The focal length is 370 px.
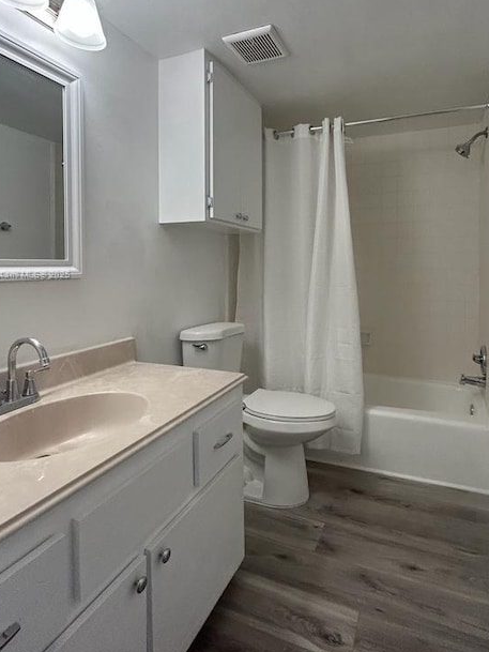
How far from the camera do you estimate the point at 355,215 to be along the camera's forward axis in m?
2.80

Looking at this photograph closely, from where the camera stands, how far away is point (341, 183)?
200cm

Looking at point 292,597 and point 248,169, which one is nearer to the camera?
point 292,597

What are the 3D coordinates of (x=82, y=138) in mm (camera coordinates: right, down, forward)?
(-586, -691, 1320)

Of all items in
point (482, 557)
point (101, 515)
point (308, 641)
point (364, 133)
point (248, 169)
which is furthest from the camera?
point (364, 133)

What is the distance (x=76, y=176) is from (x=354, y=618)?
5.84 ft

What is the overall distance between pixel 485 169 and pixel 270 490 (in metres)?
2.25

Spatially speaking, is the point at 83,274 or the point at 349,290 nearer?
the point at 83,274

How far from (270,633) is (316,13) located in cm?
213

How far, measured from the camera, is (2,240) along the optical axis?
1.14 m

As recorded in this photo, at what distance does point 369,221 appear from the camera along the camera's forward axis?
2763 millimetres

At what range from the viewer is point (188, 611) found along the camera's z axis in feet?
3.78

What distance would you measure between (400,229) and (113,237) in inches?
82.8

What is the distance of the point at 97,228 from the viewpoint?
144cm

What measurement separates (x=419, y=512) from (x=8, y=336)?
1885 mm

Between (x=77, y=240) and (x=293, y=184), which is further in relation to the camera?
(x=293, y=184)

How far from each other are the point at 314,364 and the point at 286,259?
2.15 ft

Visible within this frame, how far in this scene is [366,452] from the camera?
2198 mm

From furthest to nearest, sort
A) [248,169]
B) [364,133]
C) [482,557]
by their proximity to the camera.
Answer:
[364,133] → [248,169] → [482,557]

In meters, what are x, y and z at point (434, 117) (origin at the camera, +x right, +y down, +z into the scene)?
(1.27, -1.39, 2.20)

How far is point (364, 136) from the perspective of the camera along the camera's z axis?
2.59 m

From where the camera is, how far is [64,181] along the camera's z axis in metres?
1.29

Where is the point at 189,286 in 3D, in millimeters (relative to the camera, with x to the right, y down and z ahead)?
(-285, -229, 2007)
